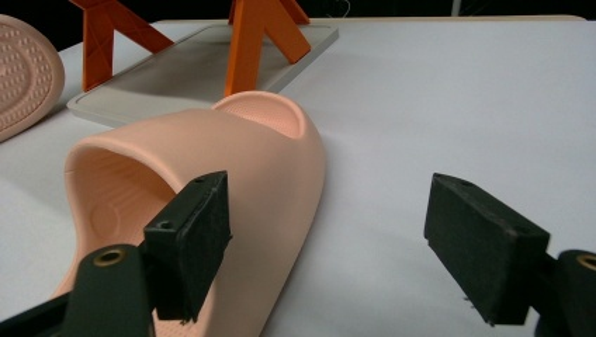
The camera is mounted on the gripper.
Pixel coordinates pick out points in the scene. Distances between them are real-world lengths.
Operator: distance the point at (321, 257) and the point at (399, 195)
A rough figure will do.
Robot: Looks like 61 mm.
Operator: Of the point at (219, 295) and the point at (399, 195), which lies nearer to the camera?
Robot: The point at (219, 295) is closer.
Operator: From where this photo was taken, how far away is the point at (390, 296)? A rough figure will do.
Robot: Approximately 139 mm.
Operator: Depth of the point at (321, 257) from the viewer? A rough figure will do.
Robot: Close to 160 mm.
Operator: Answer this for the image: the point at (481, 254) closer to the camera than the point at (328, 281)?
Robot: Yes
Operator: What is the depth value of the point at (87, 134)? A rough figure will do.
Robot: 313 mm from the camera.
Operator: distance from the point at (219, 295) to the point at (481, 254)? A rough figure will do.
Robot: ~73 mm
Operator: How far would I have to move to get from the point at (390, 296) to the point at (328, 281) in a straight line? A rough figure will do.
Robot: I'd say 29 mm.
